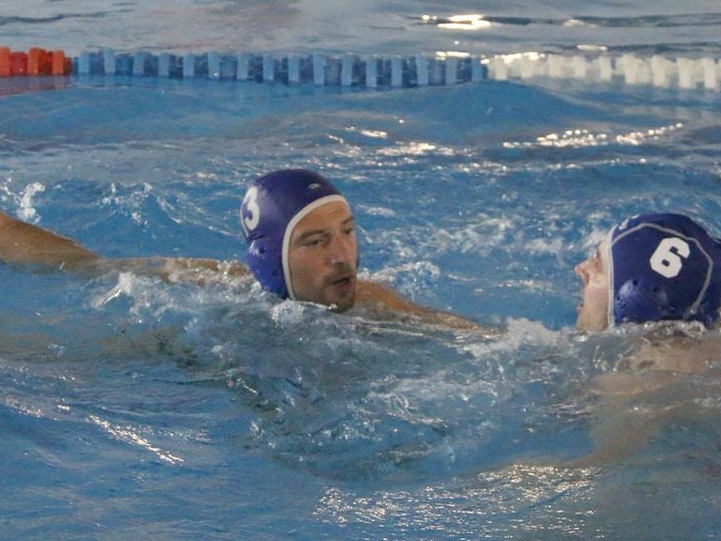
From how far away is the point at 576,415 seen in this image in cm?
639

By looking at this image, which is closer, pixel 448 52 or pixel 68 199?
pixel 68 199

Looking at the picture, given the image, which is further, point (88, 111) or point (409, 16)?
point (409, 16)

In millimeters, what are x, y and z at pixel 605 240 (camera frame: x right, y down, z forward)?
(597, -72, 6609)

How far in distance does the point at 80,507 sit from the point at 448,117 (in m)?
7.41

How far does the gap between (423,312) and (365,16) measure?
10142 mm

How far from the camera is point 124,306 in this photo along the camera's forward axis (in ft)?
25.5

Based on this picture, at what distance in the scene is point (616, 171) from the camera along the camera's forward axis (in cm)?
1116

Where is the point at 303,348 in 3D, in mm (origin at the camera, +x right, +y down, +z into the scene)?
(-143, 198, 6856)

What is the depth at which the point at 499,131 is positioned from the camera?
40.9ft

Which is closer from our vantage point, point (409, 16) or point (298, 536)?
point (298, 536)

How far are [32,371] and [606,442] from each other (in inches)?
64.1

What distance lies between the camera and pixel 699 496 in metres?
5.61

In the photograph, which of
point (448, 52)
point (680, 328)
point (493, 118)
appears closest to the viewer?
point (680, 328)

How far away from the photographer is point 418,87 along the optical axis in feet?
46.1

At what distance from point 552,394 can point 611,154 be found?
5.14 metres

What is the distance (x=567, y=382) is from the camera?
261 inches

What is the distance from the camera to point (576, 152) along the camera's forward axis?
462 inches

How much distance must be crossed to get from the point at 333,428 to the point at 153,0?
1265 centimetres

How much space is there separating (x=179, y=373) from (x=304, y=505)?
4.56ft

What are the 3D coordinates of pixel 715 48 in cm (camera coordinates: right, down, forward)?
(204, -127, 1556)

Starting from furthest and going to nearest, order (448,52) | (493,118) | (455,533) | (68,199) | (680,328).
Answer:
(448,52), (493,118), (68,199), (680,328), (455,533)

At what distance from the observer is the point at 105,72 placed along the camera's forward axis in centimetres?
1458
